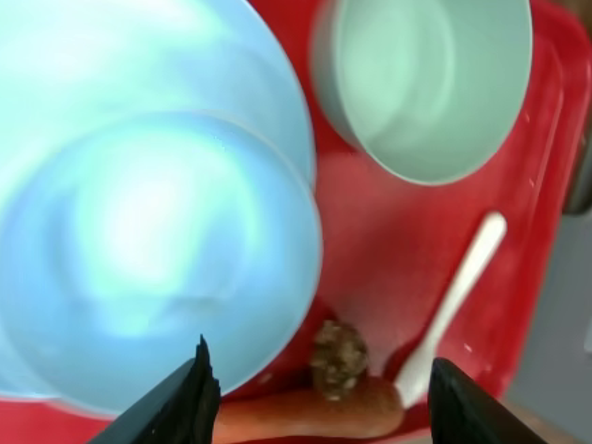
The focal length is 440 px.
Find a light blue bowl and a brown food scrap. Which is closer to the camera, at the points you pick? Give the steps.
Light blue bowl: pixel (157, 244), depth ≈ 20.5 cm
Brown food scrap: pixel (339, 360), depth ≈ 25.3 cm
Comparison: 20.5 < 25.3
Answer: light blue bowl
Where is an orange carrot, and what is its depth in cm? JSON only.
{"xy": [297, 413], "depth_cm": 24.8}
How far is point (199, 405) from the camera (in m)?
0.084
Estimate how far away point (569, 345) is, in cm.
34.3
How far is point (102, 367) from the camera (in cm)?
18.4
